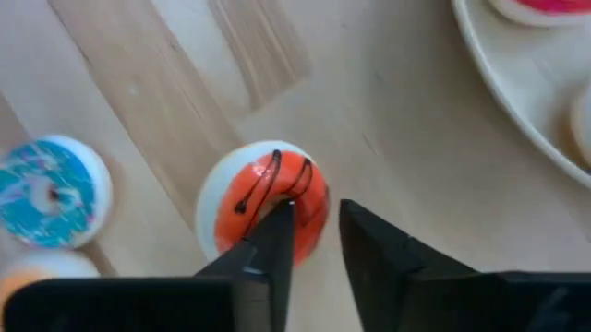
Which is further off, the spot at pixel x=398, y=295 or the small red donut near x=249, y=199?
the small red donut near x=249, y=199
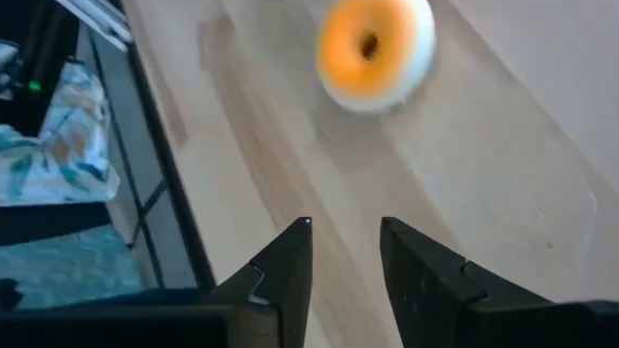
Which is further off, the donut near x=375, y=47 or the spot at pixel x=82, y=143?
the spot at pixel x=82, y=143
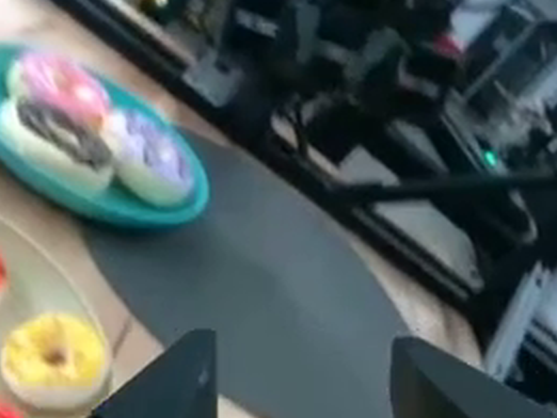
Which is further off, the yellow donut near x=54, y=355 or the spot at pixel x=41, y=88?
the spot at pixel x=41, y=88
